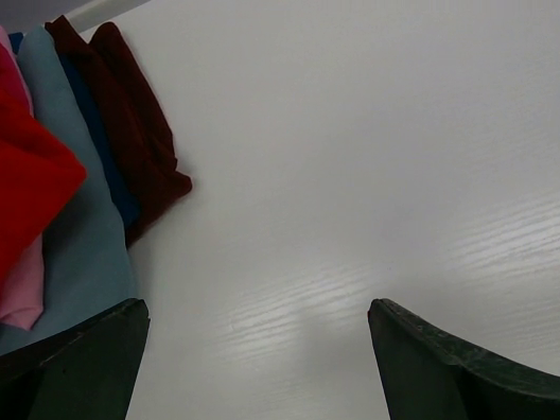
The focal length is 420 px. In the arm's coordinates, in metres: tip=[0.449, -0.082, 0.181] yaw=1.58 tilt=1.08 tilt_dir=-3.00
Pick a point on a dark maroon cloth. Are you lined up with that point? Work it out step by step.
Dark maroon cloth: at (138, 132)
Spot straight below the gripper: (318, 320)
Offset right in the picture ~ -0.128 m
Offset up in the picture ~ 0.143 m
Picture right, in the arm's axes = (cos(yaw), sin(yaw)) = (cos(1.58), sin(1.58)) = (-0.009, 1.000)
Picture up, in the arm's axes = (-sin(yaw), cos(yaw)) = (-1.000, -0.009)
Move = offset right * picture right + offset up * picture up = -0.128 * (-0.009, 1.000) + 0.143 * (-1.000, -0.009) = (-0.142, -0.129) m
Goal = tip + move = (0.449, -0.082) + (-0.142, -0.129) = (0.307, -0.211) m
Length of the move = sqrt((-0.142)**2 + (-0.129)**2) = 0.192 m
Lined up (within 0.02 m)? 0.192 >= 0.02, so no
